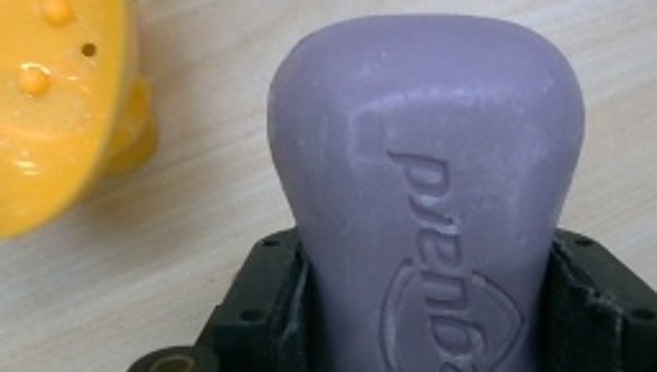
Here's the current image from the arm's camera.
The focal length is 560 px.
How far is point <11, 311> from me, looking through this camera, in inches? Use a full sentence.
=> The z-distance from the camera to point <11, 311> is 7.0 inches.
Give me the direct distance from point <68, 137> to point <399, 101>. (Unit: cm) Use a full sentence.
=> Going straight from point <68, 137> to point <399, 101> covers 12.1 centimetres.
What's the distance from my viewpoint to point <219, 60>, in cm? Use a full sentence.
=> The camera is separated from point <219, 60> by 19.1 centimetres.
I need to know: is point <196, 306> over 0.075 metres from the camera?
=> Yes.
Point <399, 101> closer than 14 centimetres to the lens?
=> Yes.
